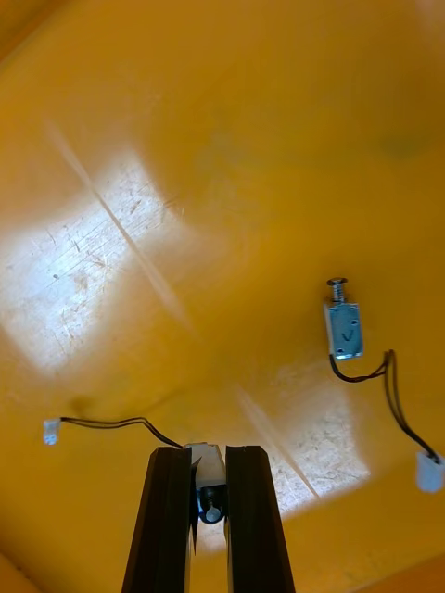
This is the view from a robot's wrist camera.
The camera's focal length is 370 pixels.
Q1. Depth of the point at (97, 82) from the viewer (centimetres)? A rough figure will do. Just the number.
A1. 12

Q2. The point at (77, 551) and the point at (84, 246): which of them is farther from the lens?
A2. point at (77, 551)

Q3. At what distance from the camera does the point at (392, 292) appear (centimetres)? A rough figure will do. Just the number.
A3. 13

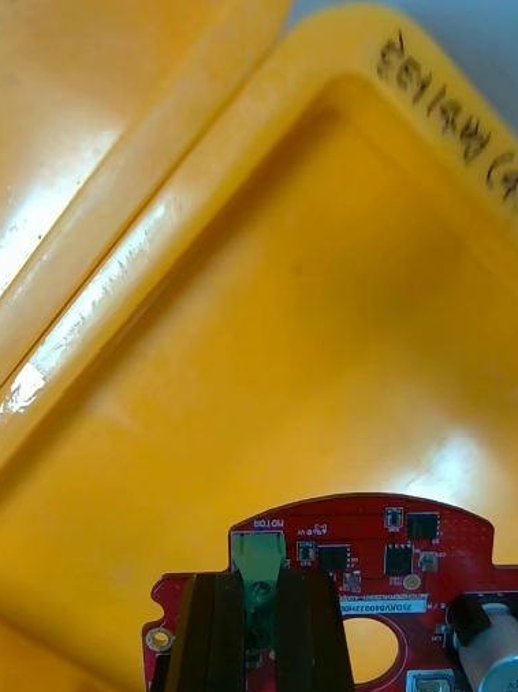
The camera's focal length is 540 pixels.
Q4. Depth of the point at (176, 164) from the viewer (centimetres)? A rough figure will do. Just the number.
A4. 14

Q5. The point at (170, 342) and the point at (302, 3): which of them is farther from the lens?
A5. point at (170, 342)

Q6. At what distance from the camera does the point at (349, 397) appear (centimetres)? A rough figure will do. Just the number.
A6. 23

